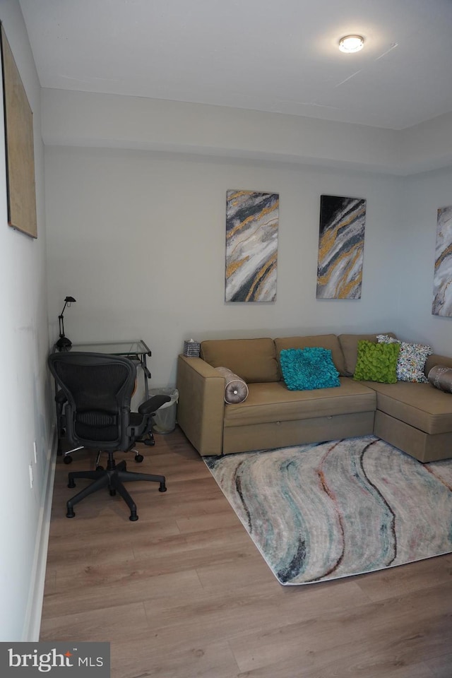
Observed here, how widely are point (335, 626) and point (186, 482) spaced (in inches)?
58.0

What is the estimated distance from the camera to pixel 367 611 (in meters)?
2.10

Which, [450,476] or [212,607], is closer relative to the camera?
[212,607]

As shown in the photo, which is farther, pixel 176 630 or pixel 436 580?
pixel 436 580

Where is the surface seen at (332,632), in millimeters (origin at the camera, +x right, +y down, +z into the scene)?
(451, 1245, 1974)

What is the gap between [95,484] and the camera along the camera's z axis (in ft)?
9.55

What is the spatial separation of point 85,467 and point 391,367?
278cm

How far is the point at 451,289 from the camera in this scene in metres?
4.32

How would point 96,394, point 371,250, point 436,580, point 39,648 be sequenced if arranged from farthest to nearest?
point 371,250
point 96,394
point 436,580
point 39,648

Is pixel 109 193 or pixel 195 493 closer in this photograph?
pixel 195 493

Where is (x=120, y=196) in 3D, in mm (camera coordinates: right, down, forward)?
(-900, -1213, 3963)

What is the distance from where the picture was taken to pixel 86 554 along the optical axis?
8.00 feet

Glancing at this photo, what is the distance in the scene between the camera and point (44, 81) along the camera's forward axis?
3234mm

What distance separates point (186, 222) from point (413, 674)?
3.51m

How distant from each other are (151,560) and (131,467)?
1085 millimetres

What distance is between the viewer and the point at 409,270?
4875mm

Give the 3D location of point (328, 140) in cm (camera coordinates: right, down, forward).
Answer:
(88, -172, 402)

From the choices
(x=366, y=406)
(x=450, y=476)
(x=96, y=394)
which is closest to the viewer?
(x=96, y=394)

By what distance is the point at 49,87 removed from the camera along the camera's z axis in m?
3.34

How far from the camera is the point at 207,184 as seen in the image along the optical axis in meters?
4.19

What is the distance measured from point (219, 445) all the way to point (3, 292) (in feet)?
7.87

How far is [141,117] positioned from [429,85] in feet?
6.77

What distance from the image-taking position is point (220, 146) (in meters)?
3.73
